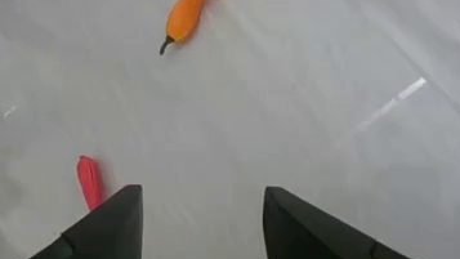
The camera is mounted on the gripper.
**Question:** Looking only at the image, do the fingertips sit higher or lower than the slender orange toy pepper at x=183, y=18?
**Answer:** lower

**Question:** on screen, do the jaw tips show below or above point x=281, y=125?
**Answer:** below

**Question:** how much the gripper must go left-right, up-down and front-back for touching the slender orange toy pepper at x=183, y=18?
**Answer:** left: 1 mm; up: 26 mm; forward: 195 mm

